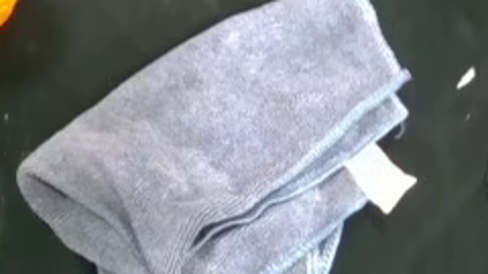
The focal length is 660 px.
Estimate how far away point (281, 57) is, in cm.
30.5
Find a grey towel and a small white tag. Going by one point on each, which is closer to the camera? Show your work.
Grey towel: pixel (192, 185), depth ≈ 25.3 cm
Small white tag: pixel (387, 183), depth ≈ 30.2 cm
Comparison: 25.3 < 30.2
Closer to the camera: grey towel
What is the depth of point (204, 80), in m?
0.286
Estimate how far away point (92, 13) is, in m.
0.297
